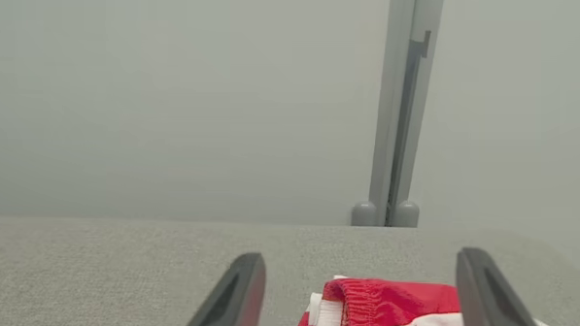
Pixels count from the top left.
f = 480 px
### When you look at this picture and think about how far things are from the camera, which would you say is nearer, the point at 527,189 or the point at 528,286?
point at 528,286

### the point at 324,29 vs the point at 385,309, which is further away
point at 324,29

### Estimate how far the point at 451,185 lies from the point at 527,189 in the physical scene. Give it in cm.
12.4

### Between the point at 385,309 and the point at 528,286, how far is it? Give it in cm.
18.4

